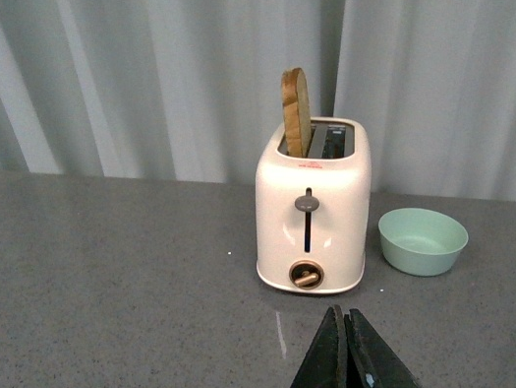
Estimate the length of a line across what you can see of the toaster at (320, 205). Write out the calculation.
True size ≈ 12.1 cm
Endpoints: (256, 205), (368, 205)
Apparent size = 368 − 256 = 112 px
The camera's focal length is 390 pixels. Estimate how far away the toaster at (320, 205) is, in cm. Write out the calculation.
Depth = focal length × true size ÷ apparent size = 390 × 12.1 ÷ 112 = 42.1 cm
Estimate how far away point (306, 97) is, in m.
0.494
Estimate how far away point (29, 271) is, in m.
0.514
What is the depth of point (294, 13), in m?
0.572
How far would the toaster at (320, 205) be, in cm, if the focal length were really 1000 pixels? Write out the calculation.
Depth = focal length × true size ÷ apparent size = 1000 × 12.1 ÷ 112 = 108.0 cm
